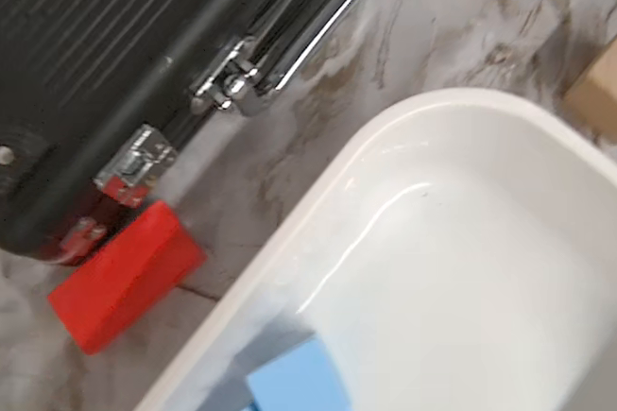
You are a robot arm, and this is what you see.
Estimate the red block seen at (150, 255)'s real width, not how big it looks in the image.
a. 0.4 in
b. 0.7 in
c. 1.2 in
c
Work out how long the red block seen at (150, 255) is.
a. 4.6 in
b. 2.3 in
b
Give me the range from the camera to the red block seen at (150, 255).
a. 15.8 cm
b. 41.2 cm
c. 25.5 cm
c
